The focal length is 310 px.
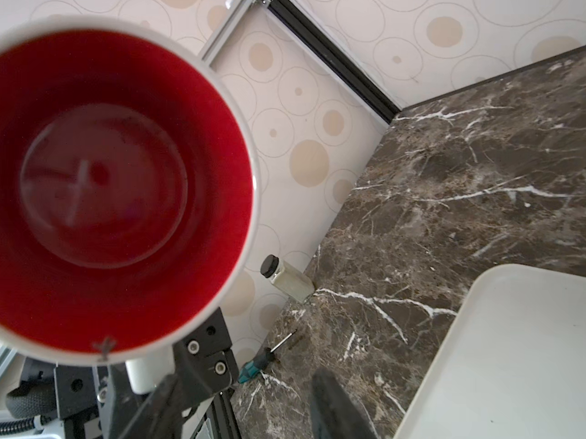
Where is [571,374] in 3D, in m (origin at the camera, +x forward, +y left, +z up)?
(0.281, -0.216, -0.114)

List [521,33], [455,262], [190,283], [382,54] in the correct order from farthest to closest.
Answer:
[382,54] > [521,33] > [455,262] > [190,283]

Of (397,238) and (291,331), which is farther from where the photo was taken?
(291,331)

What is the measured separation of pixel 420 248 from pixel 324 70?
47.2cm

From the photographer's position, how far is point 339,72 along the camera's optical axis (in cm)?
72.9

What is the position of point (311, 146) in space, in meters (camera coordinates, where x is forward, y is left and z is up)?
(0.744, -0.038, 0.164)

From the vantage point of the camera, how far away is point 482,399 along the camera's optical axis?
0.314m

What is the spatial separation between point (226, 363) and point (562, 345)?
291mm

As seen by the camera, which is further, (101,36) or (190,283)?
(190,283)

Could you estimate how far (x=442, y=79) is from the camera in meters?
0.650

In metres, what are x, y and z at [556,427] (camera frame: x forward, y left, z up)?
(0.270, -0.197, -0.149)

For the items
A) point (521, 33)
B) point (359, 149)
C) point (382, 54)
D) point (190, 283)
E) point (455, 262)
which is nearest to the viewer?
point (190, 283)

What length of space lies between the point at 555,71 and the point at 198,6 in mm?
607

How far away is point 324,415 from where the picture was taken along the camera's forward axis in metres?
0.080

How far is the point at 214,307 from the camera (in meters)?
0.093

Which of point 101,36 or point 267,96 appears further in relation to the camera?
point 267,96

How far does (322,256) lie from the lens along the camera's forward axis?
2.180 ft

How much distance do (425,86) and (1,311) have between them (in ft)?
2.512

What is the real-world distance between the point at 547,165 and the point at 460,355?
229mm

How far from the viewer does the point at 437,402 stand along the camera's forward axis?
340 millimetres

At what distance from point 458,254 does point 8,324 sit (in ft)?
1.471

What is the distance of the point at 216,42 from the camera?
609mm

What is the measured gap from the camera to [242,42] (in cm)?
65.9
